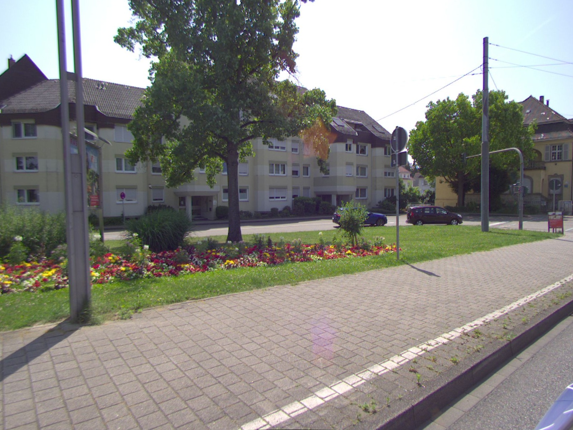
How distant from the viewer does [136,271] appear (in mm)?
6209

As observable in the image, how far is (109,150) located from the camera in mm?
31830

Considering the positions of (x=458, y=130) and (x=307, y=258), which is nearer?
(x=307, y=258)

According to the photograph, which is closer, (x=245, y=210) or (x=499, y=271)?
(x=499, y=271)

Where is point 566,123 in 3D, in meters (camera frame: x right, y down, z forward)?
(34.23, -10.78, 42.79)

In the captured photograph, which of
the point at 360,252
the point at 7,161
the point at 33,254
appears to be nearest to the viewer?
the point at 33,254

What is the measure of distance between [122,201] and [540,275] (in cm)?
3262

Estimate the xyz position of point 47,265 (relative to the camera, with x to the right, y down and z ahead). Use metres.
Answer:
(-4.38, 0.89, 6.61)

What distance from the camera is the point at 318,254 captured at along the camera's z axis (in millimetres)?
8944

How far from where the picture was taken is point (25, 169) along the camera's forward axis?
101 feet

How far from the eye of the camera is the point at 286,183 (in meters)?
40.7

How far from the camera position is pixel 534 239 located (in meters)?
14.2

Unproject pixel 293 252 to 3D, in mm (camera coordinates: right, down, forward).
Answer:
(186, 910, 8912)

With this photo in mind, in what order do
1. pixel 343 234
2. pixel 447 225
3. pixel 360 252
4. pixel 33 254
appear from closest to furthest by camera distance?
pixel 33 254
pixel 360 252
pixel 343 234
pixel 447 225

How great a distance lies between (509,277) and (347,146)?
119 ft

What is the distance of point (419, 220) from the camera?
29.2 meters

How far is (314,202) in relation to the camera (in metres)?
39.7

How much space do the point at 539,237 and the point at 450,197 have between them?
40897 mm

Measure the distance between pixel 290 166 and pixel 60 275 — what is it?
3590cm

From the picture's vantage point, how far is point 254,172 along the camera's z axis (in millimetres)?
39315

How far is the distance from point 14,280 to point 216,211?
30514 mm

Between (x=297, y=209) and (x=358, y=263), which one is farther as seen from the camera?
(x=297, y=209)

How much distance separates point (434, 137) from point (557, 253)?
3121 centimetres
